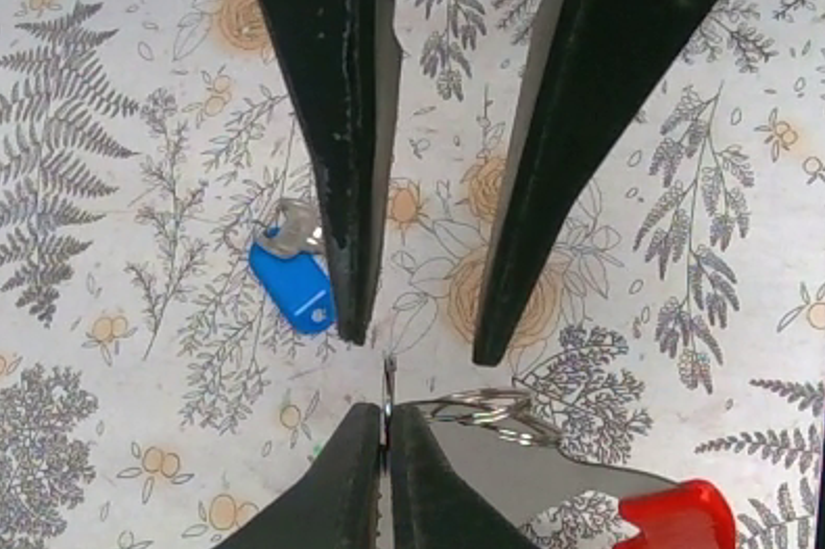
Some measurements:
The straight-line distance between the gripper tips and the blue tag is 166 millimetres.
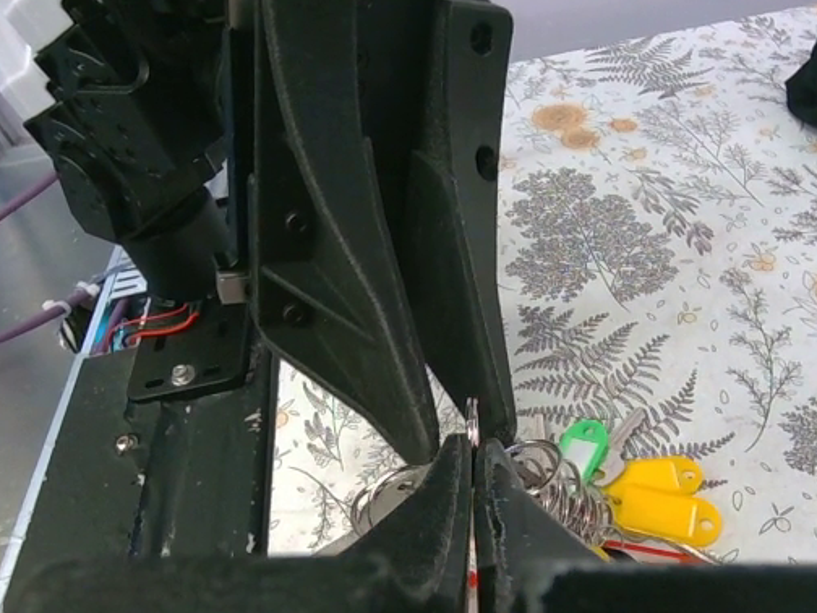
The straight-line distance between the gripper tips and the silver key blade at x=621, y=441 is 180 millimetres.
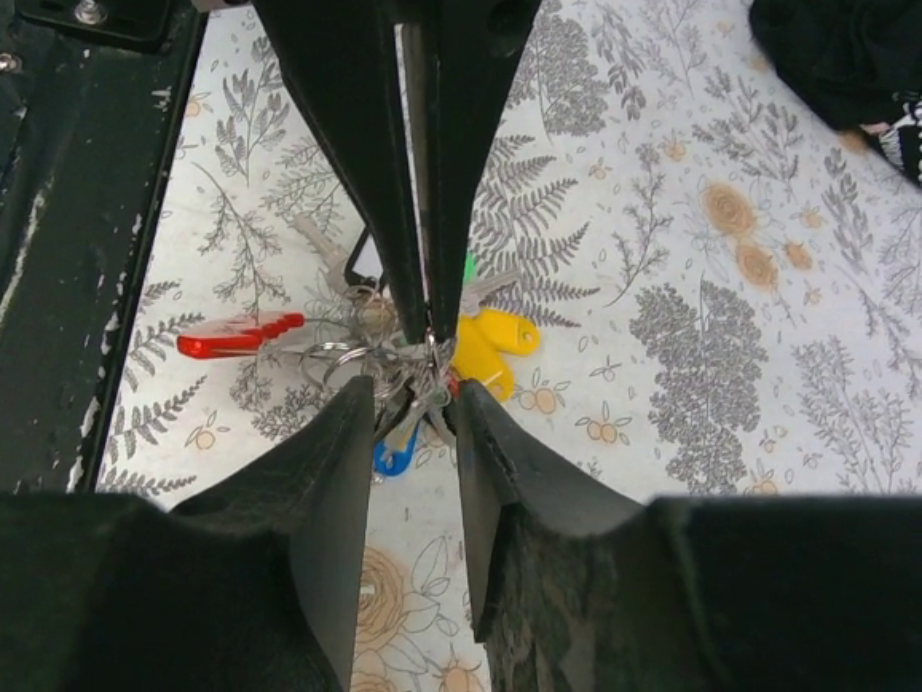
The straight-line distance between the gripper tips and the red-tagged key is 140 millimetres.
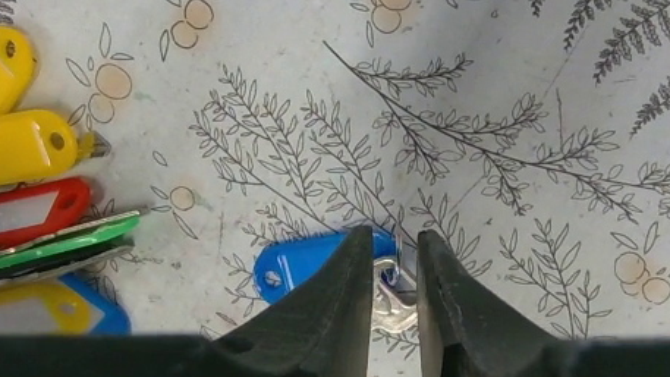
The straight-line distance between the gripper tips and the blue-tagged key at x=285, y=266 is 47 millimetres.
